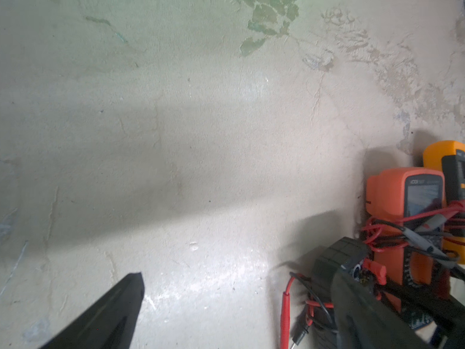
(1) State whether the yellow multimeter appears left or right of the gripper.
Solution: right
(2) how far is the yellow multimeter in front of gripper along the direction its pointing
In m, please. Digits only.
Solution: 0.161
